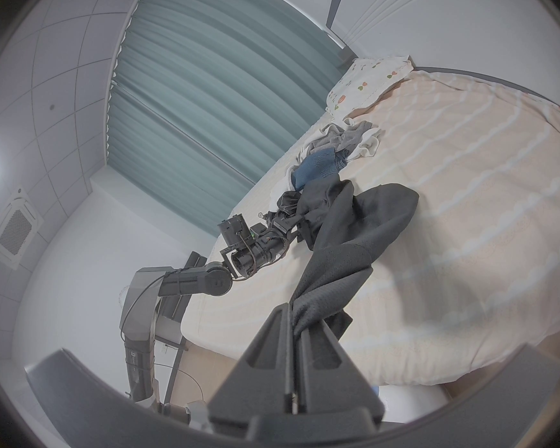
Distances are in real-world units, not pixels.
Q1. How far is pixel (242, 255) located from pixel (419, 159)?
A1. 41.3 cm.

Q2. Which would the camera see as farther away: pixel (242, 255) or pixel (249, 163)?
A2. Pixel (249, 163).

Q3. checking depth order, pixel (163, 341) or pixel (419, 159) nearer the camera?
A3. Pixel (419, 159).

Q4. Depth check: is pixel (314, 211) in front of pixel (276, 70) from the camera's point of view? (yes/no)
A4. Yes.

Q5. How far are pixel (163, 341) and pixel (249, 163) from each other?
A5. 301.2 cm.

